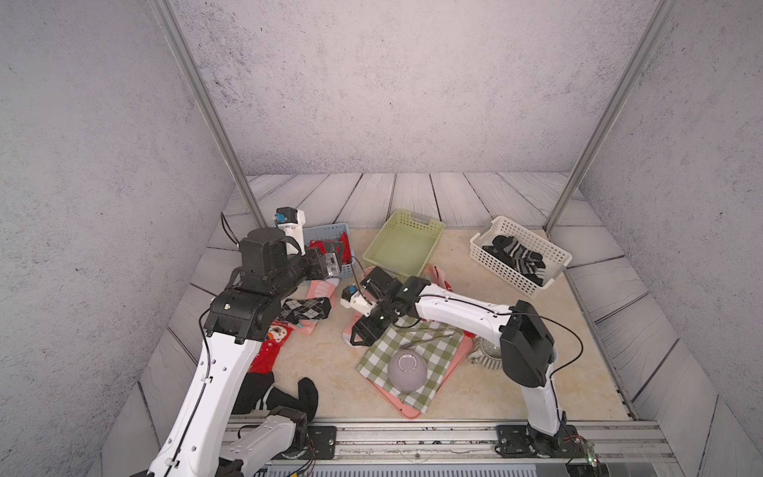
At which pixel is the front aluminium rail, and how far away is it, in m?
(375, 439), 0.759 m
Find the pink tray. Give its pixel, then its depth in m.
(464, 350), 0.887 m
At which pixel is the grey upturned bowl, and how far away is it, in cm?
(407, 370), 79.8 cm
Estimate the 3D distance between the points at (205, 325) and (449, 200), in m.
0.951
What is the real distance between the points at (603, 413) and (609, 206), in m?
0.597
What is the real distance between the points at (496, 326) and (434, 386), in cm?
39.9
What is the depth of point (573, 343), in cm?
93.1
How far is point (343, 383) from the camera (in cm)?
84.4
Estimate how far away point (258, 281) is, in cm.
46.1
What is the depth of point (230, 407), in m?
0.409
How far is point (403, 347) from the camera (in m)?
0.889
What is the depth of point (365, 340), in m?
0.730
